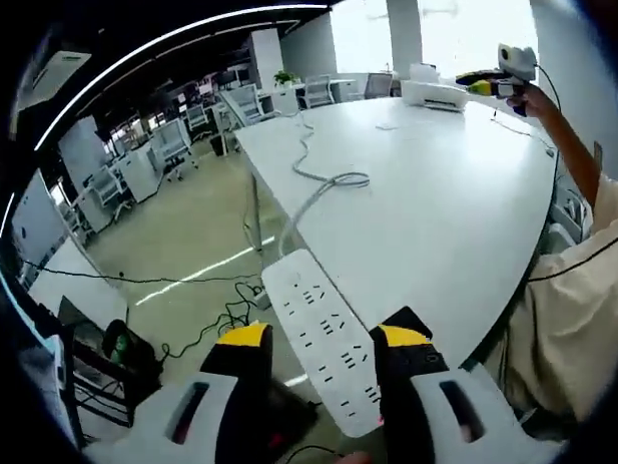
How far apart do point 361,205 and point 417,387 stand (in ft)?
1.04

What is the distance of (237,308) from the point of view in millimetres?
1071

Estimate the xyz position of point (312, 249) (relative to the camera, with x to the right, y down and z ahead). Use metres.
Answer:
(0.004, 0.024, 0.296)

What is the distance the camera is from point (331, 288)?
0.23 m

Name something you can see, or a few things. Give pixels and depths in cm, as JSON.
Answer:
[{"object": "desk", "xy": [436, 199], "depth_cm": 32.9}, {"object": "power strip", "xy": [326, 355], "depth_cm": 17.8}]

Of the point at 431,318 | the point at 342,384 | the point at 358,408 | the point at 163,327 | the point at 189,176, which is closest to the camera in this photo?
the point at 358,408

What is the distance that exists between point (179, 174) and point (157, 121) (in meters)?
1.29

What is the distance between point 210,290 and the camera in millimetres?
1187

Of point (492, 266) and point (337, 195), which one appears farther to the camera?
point (337, 195)

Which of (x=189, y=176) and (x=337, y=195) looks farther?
(x=189, y=176)

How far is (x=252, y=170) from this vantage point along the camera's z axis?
588 mm

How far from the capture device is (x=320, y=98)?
2889mm

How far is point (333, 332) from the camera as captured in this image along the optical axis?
193 millimetres

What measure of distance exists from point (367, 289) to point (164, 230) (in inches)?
86.14

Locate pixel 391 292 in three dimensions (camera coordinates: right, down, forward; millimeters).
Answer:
(95, 70, 225)

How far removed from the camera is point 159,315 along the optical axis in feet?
3.54

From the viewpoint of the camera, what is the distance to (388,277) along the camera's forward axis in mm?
241

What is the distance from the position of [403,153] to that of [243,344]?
0.55 m
